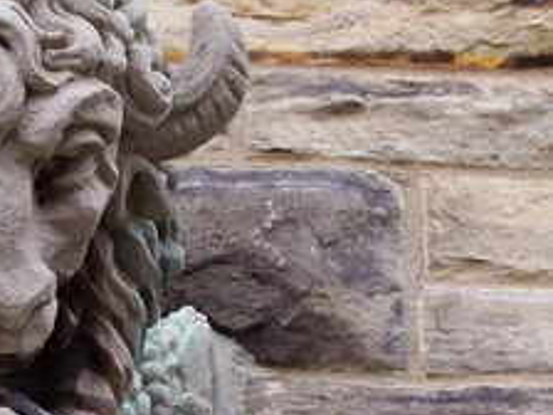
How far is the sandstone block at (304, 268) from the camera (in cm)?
460.5
